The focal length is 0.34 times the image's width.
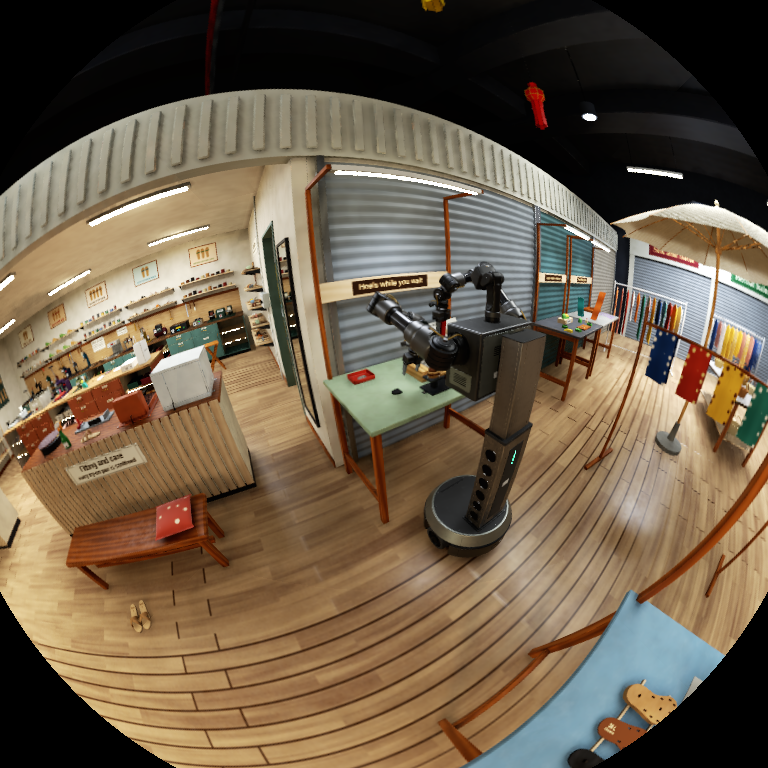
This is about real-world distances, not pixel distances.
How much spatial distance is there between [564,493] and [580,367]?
9.533 feet

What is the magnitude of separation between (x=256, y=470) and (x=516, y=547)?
2.158 m

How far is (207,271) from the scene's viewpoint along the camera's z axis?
4517mm

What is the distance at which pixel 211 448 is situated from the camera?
5.231ft

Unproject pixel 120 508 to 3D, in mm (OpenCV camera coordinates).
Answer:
(-2226, 1052, 1230)

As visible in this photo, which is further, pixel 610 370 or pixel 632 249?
pixel 632 249

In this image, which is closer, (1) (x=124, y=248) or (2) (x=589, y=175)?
(1) (x=124, y=248)

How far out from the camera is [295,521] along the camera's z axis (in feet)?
5.341

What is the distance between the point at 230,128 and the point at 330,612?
274.1 centimetres

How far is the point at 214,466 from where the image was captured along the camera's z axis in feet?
5.409

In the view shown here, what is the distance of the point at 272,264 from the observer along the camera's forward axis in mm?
2811

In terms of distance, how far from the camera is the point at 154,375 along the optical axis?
1.286 m

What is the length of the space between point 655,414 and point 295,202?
14.723 feet

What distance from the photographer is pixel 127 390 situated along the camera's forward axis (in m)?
2.509

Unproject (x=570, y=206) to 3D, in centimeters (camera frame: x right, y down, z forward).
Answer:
(282.0, -268.4, 262.1)

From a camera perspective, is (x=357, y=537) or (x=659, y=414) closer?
(x=357, y=537)

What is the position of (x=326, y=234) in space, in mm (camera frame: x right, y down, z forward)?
(-343, -891, 1369)

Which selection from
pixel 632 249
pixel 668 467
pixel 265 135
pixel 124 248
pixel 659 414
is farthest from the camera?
pixel 632 249

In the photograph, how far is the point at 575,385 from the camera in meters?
3.026

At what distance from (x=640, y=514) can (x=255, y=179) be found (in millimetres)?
4868

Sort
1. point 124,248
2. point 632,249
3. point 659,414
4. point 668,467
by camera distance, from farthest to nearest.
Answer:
point 632,249 → point 124,248 → point 659,414 → point 668,467

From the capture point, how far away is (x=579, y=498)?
4.949 feet

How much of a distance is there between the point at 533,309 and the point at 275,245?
2927 mm
